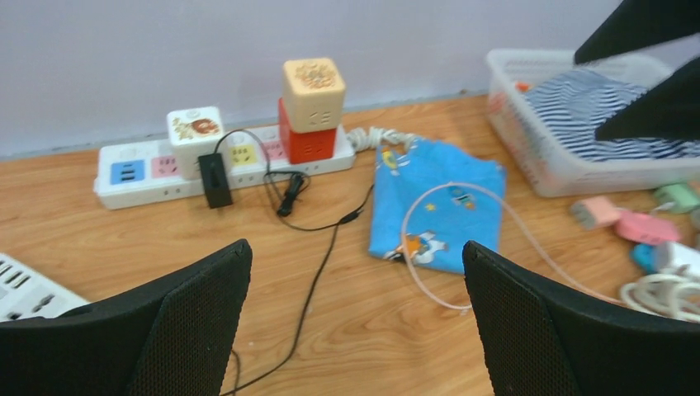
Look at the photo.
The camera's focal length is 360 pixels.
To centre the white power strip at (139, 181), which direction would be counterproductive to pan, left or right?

Right

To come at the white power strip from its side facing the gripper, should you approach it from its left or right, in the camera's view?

Right

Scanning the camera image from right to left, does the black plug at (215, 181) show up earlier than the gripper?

No

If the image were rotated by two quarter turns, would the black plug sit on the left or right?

Right

